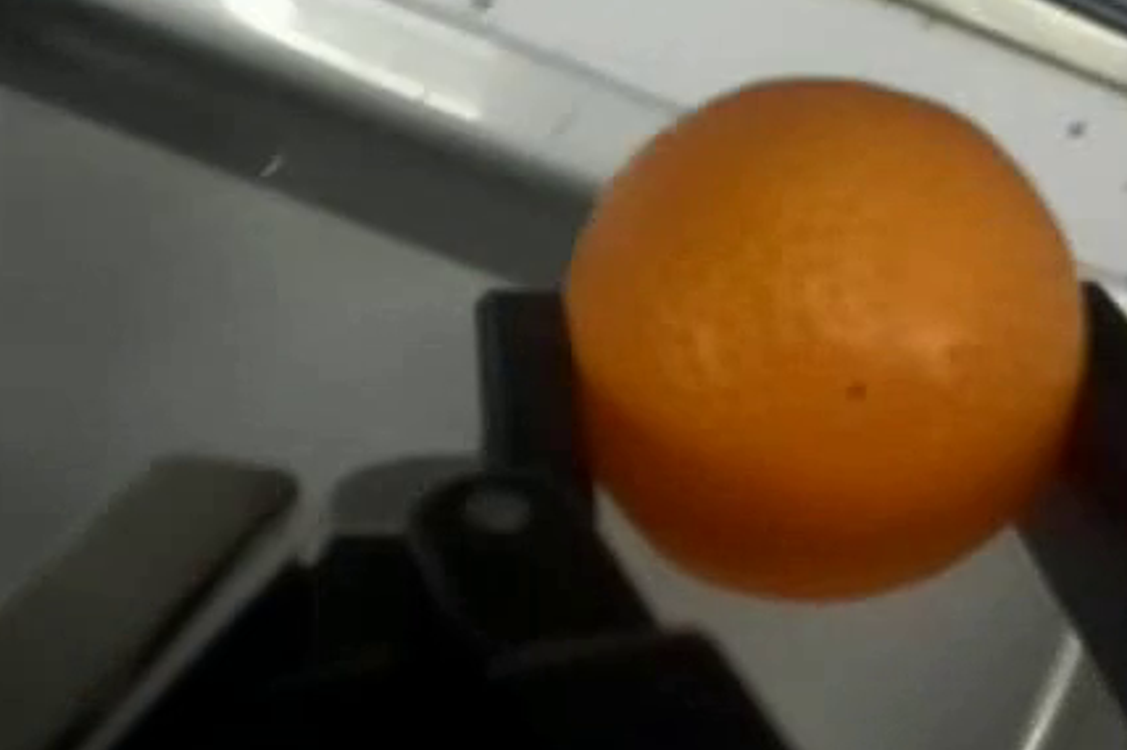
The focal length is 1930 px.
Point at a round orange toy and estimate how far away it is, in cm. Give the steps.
Location: (820, 267)
Edges: (790, 81), (866, 594)
Size in pixels = sqrt((866 - 790)^2 + (594 - 81)^2) = 519 px
Real size ≈ 4.2 cm
Depth = focal length * real size / size in pixels = 1930 * 4.2 / 519 = 15.6 cm
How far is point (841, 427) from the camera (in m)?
0.146
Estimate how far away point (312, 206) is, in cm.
31.4
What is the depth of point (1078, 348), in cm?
15.2
